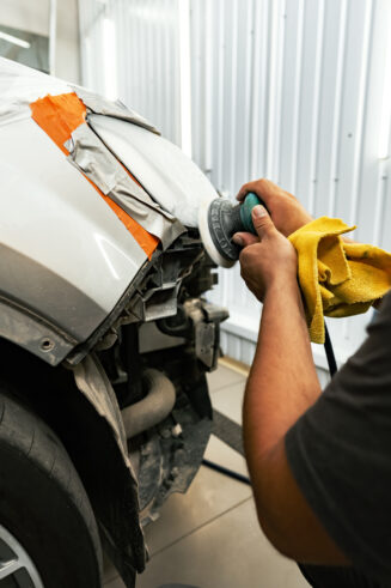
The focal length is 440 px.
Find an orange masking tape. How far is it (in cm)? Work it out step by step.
Location: (62, 131)
Edges: (46, 96), (152, 253)
Size in pixels = √((152 − 46)² + (253 − 96)²) = 189 px
Real size ≈ 38.0 cm
Depth = focal length × real size / size in pixels = 440 × 38.0 / 189 = 88.5 cm
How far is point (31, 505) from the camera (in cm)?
76.0
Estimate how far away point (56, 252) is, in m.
0.78
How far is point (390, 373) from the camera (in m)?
0.52
